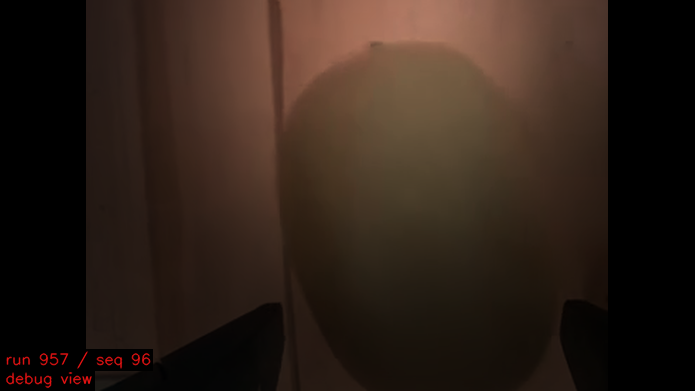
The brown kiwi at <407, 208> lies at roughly 11.7 centimetres from the camera.
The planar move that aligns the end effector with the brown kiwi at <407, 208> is 0.6 centimetres left and 2.4 centimetres up.
